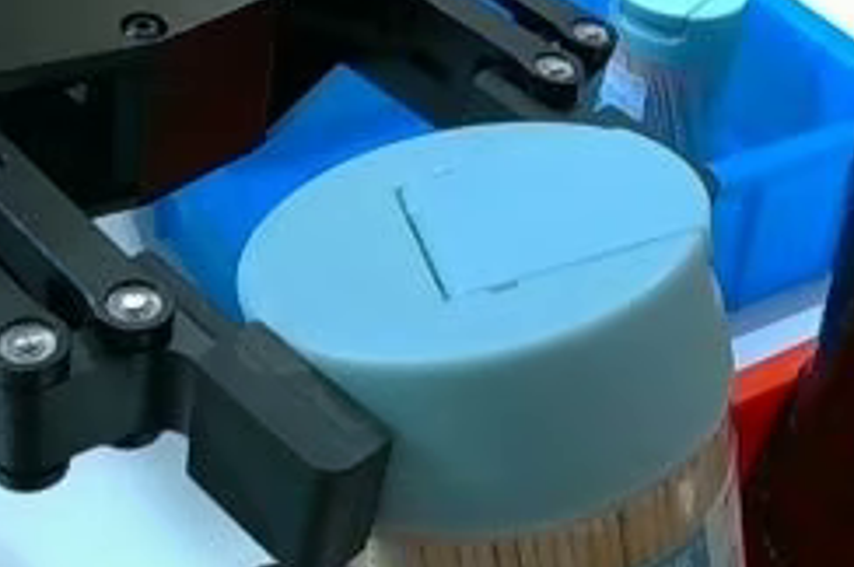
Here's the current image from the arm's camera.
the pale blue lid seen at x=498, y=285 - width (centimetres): 4
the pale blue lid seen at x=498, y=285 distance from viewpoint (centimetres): 13
